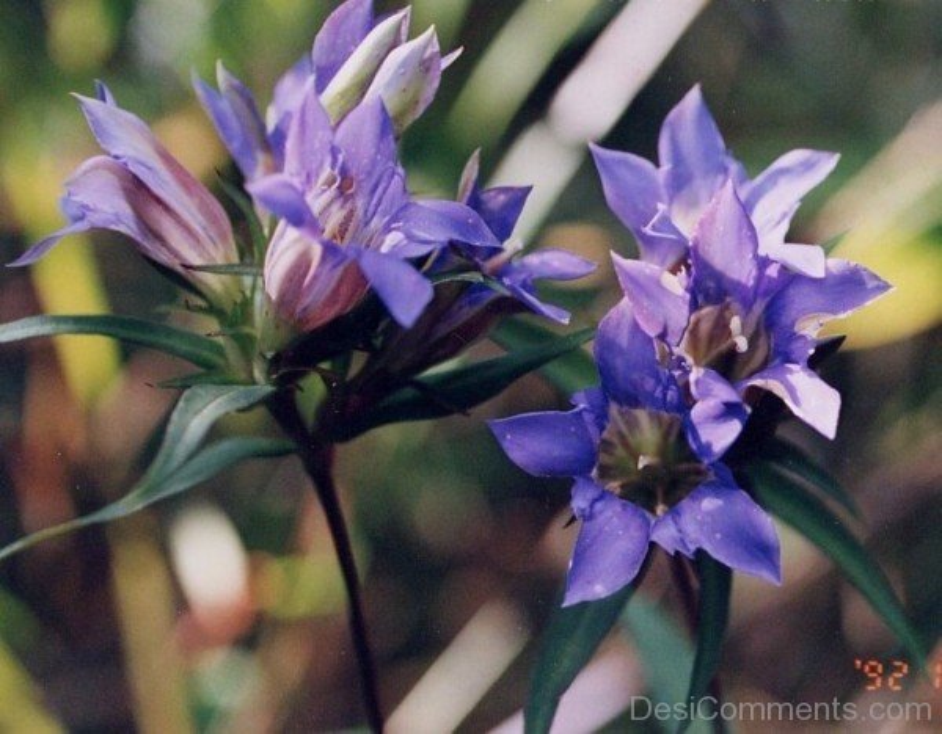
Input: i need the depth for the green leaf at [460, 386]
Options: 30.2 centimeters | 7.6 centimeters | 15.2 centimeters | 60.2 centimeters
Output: 30.2 centimeters
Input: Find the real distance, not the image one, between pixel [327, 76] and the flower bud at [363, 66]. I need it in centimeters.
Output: 0.9 centimeters
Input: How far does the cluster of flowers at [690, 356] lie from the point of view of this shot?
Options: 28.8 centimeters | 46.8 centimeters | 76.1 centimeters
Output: 28.8 centimeters
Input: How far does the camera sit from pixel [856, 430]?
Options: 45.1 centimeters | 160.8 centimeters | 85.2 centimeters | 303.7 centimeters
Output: 45.1 centimeters
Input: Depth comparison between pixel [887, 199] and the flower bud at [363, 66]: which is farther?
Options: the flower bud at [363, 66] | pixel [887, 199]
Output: pixel [887, 199]
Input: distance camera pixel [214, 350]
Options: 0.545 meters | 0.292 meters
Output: 0.292 meters
